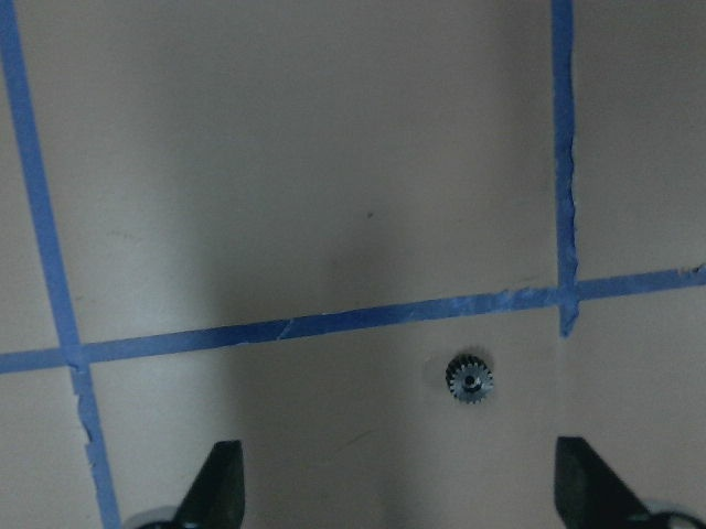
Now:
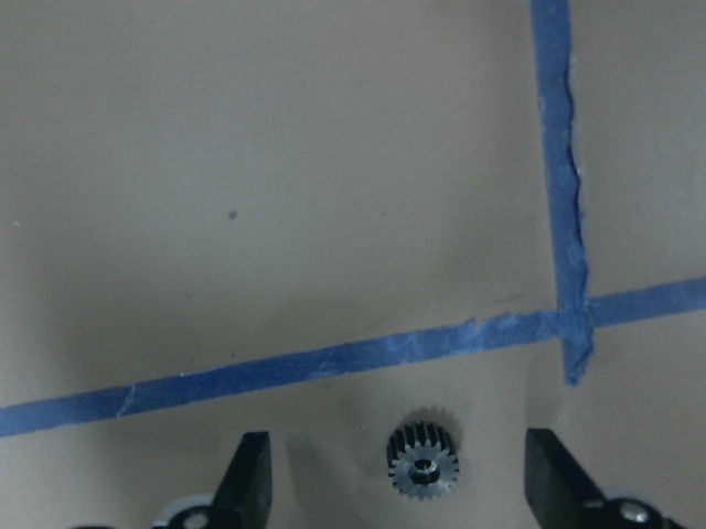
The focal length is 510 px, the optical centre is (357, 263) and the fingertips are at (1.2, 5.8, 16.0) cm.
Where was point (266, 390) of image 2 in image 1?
[374, 328]
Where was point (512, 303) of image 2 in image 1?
[531, 281]
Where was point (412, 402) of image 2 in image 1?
[464, 342]
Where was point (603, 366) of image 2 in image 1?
[584, 325]
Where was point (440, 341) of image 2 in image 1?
[485, 302]
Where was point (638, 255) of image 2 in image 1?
[609, 256]
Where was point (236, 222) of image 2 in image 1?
[371, 219]
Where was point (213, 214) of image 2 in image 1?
[357, 214]
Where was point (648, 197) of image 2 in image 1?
[617, 221]
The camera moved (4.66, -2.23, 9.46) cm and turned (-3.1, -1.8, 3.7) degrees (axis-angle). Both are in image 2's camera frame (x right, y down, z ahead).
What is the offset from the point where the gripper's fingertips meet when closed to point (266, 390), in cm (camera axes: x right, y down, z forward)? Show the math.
Match in image 1: (374, 328)
Lens distortion: small
Corrected for the turn = (374, 328) rotated by (3.1, 1.8, -3.7) degrees = (393, 298)
Parallax in x = 393 - 266 = 127 px
Pixels from centre = 393 - 357 = 36 px
Depth = (focal length × move right - pixels from centre × move ahead) / parallax = (510 × 4.66 - 36 × 9.46) / 127 = (2376.6 - 340.56) / 127 = 2036.04 / 127 = 16.0 cm
Right of the camera = (x - centre x) × depth / focal length = (266 - 357) × 16.0 / 510 = -2.9 cm
Down from the camera = (y - centre y) × depth / focal length = (390 - 263) × 16.0 / 510 = 4.0 cm
Offset = (right, down, depth) - fingertips = (-2.9, 4.0, 16.0) - (1.2, 5.8, 16.0) = (-4.1, -1.8, 0.0) cm
Between the fingers? no
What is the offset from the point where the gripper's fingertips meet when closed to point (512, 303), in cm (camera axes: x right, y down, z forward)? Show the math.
Match in image 1: (531, 281)
Lens distortion: small
Corrected for the turn = (531, 281) rotated by (3.1, 1.8, -3.7) degrees = (549, 242)
Parallax in y = 242 - 303 = -61 px
Pixels from centre = 242 - 263 = -21 px
Depth = (focal length × move down - pixels from centre × move ahead) / parallax = (510 × (-2.23) - (-21) × 9.46) / (-61) = (-1137.3 - (-198.66)) / (-61) = -938.64 / (-61) = 15.4 cm
Right of the camera = (x - centre x) × depth / focal length = (512 - 357) × 15.4 / 510 = 4.7 cm
Down from the camera = (y - centre y) × depth / focal length = (303 - 263) × 15.4 / 510 = 1.2 cm
Offset = (right, down, depth) - fingertips = (4.7, 1.2, 15.4) - (1.2, 5.8, 16.0) = (3.5, -4.6, -0.6) cm
Between the fingers? no
